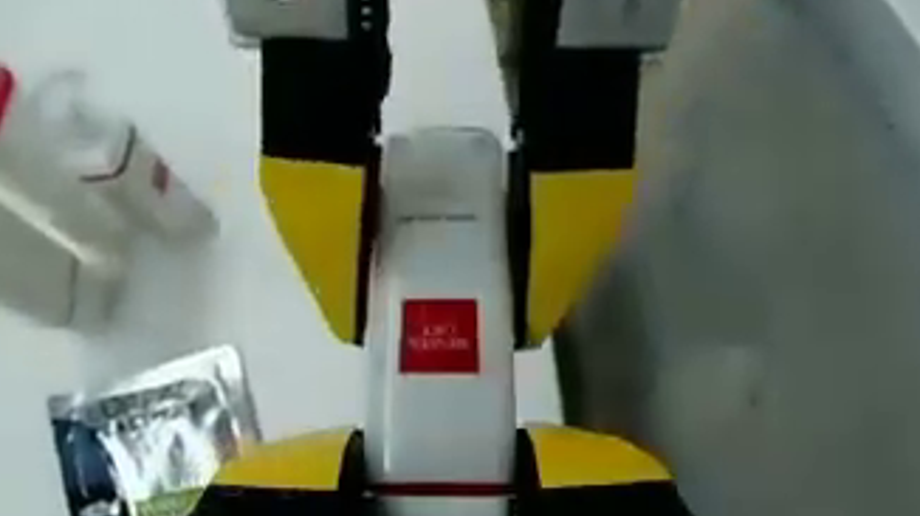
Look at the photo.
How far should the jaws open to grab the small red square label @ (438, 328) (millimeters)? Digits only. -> 15
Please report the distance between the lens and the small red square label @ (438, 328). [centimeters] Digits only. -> 11.3
